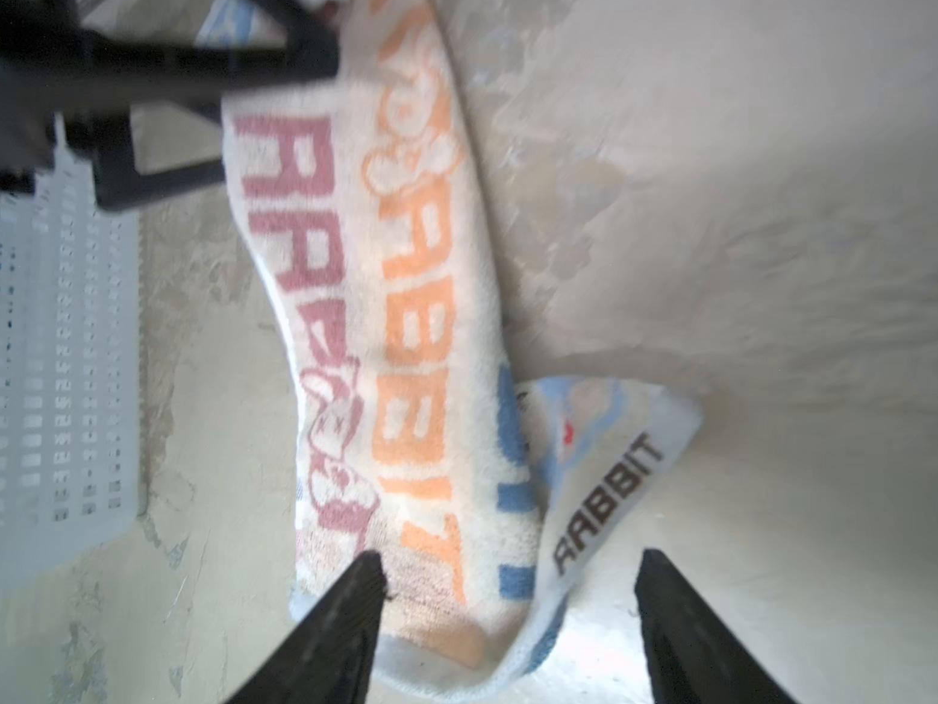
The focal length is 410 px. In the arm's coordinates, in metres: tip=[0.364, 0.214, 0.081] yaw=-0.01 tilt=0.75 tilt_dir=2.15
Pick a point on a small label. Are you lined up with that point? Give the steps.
Small label: pixel (608, 492)
Spot straight below the gripper: (568, 529)
Offset right in the image ≈ 0.013 m
Offset up in the image ≈ 0.012 m
Image right, in the arm's axes = (cos(yaw), sin(yaw)) = (cos(-0.01), sin(-0.01)) = (1.000, -0.010)
Image up, in the arm's axes = (-sin(yaw), cos(yaw)) = (0.010, 1.000)
Move = offset right · image right + offset up · image up = 0.013 · (1.000, -0.010) + 0.012 · (0.010, 1.000) = (0.013, 0.012) m
Goal = tip + move = (0.364, 0.214) + (0.013, 0.012) = (0.377, 0.226) m
Length of the move = √(0.013² + 0.012²) = 0.018 m
Lined up (within 0.02 m)? 0.018 < 0.02, so yes
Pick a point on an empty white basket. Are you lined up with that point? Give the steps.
Empty white basket: pixel (33, 367)
Spot straight below the gripper: (568, 529)
Offset right in the image ≈ -0.319 m
Offset up in the image ≈ 0.061 m
Image right, in the arm's axes = (cos(yaw), sin(yaw)) = (cos(-0.01), sin(-0.01)) = (1.000, -0.010)
Image up, in the arm's axes = (-sin(yaw), cos(yaw)) = (0.010, 1.000)
Move = offset right · image right + offset up · image up = -0.319 · (1.000, -0.010) + 0.061 · (0.010, 1.000) = (-0.318, 0.064) m
Goal = tip + move = (0.364, 0.214) + (-0.318, 0.064) = (0.046, 0.278) m
Length of the move = √((-0.318)² + 0.064²) = 0.324 m
Lined up (within 0.02 m)? 0.324 ≥ 0.02, so no
